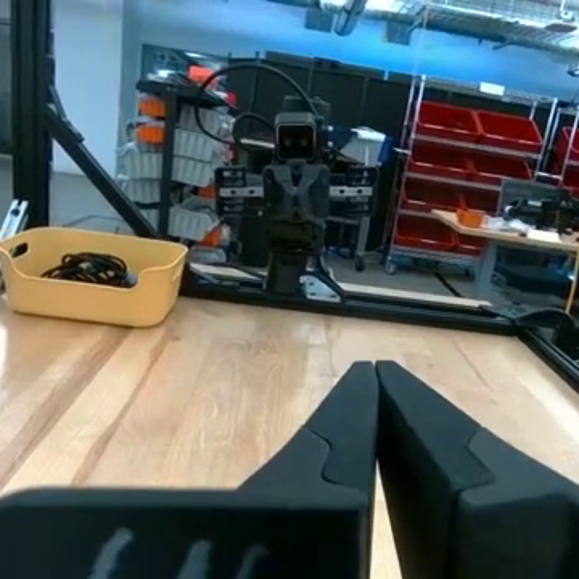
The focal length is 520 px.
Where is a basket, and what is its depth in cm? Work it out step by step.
Position in the image: (134, 306)
Endpoints: (1, 265), (177, 287)
Apparent size = √((177 − 1)² + (287 − 265)²) = 177 px
Physical size ≈ 19.0 cm
Distance = focal length × physical size / apparent size = 520 × 19.0 / 177 = 55.8 cm
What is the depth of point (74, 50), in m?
4.341
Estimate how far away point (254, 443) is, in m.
0.418
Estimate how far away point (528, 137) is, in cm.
408.1
